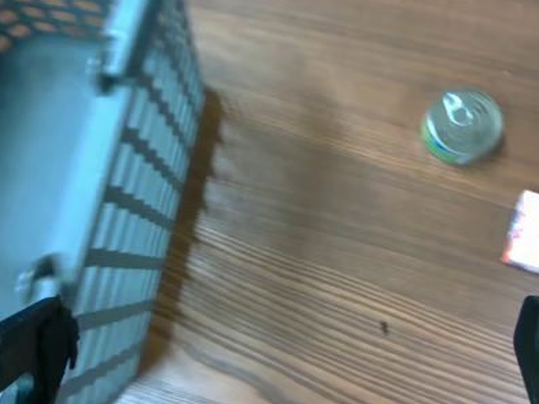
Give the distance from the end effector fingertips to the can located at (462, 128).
0.404 m.
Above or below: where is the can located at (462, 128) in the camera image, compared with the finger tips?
Above.
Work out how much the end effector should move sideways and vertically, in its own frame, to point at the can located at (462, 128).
0.172 m right, then 0.095 m down.
